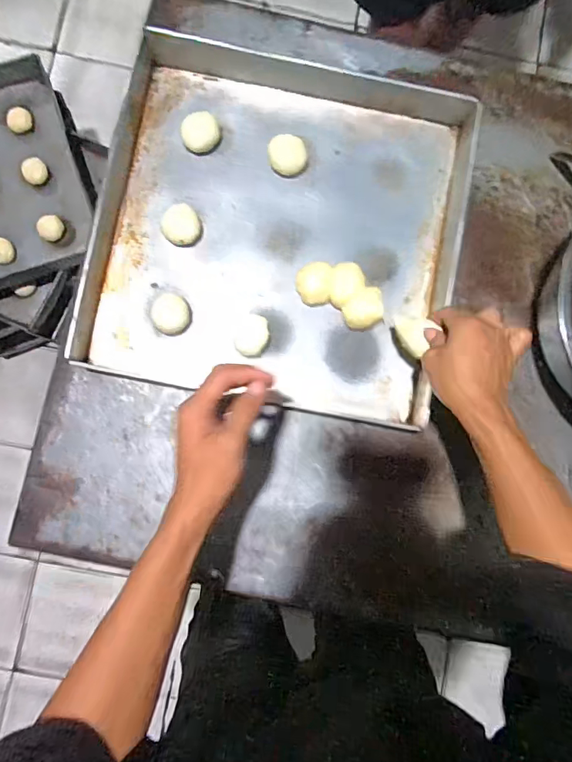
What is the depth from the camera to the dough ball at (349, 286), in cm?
63.7
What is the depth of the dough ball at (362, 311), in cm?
63.5
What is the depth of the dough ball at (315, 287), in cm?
63.7
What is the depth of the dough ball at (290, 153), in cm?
64.2
